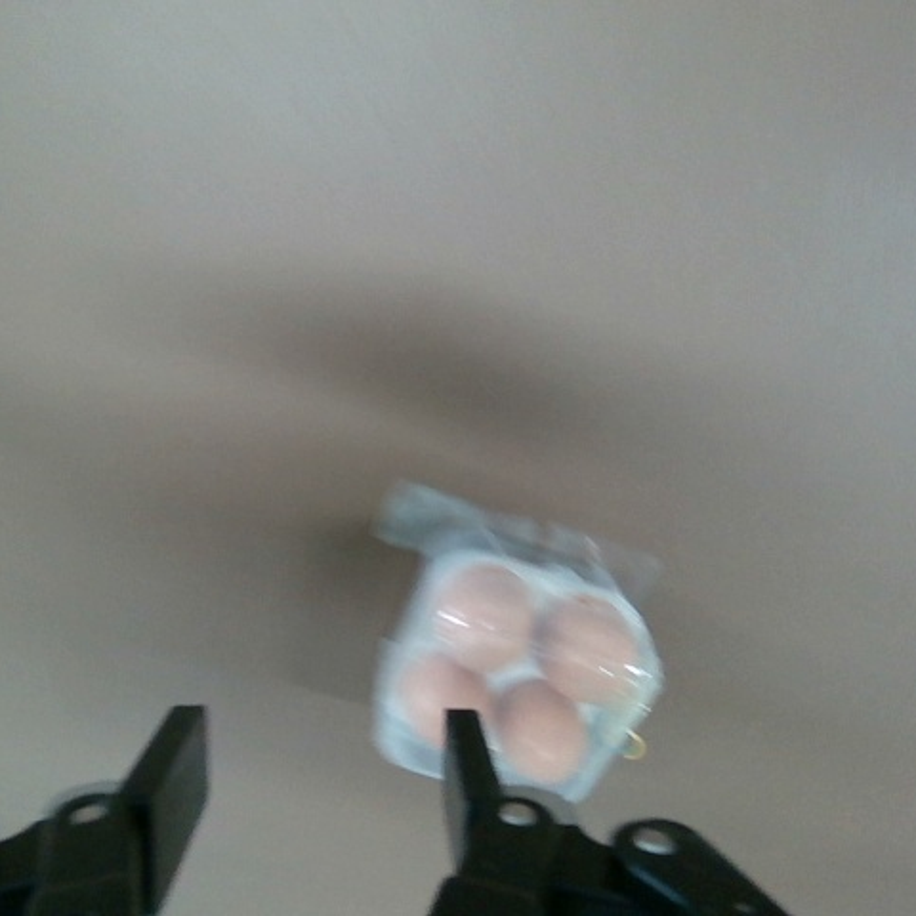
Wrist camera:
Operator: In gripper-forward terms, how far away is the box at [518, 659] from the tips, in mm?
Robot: 149 millimetres
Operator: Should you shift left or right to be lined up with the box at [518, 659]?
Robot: right
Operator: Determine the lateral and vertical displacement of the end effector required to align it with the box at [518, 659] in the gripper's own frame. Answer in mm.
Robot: right by 73 millimetres, down by 33 millimetres
